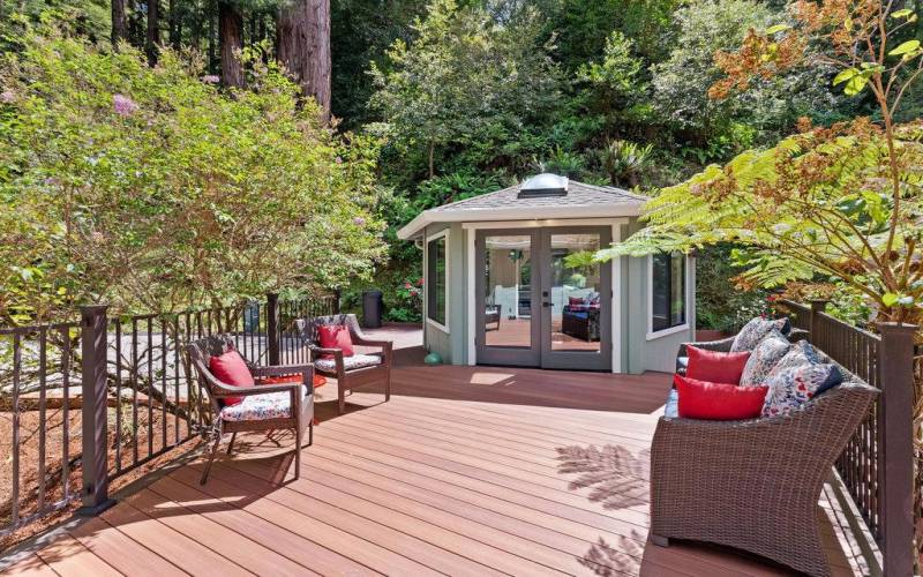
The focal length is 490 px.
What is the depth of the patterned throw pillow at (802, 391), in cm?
219.1
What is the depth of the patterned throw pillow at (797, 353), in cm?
252.5
